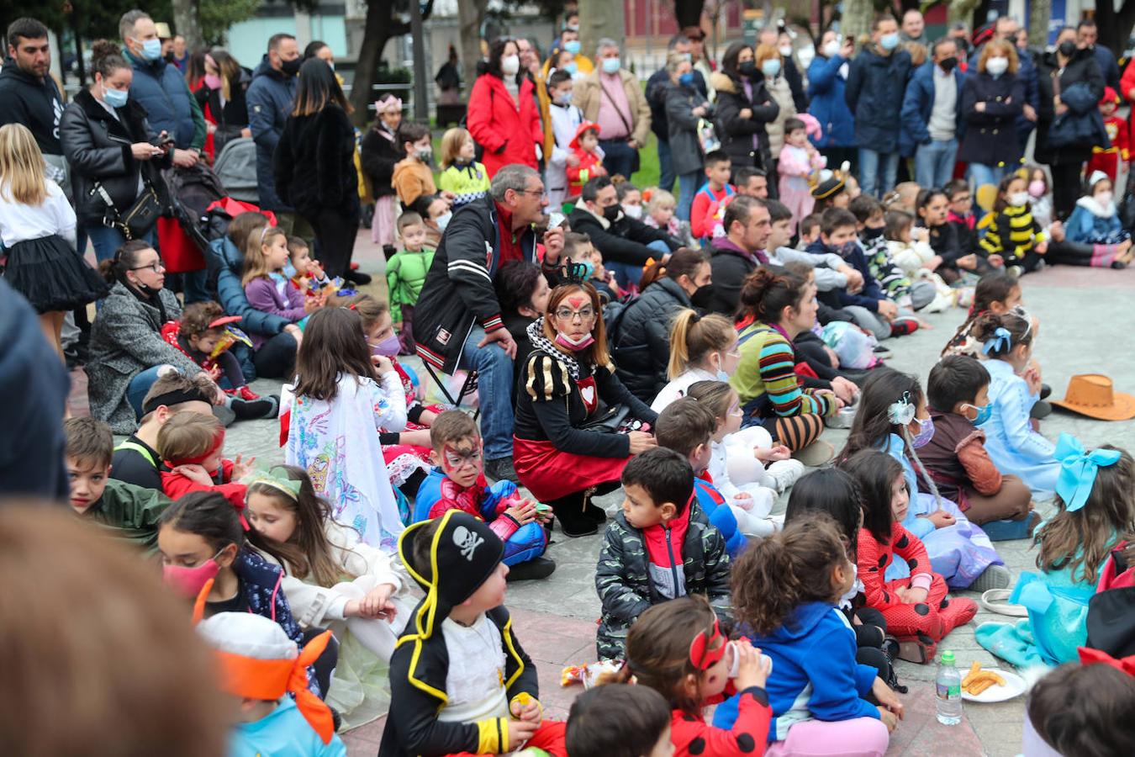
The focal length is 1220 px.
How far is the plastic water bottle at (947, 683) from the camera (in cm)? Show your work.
Edges: (948, 650), (948, 725)
True size: about 25.1 cm
Apparent size = 725 - 650 = 75 px
Depth = focal length * true size / apparent size = 1220 * 25.1 / 75 = 408.3 cm
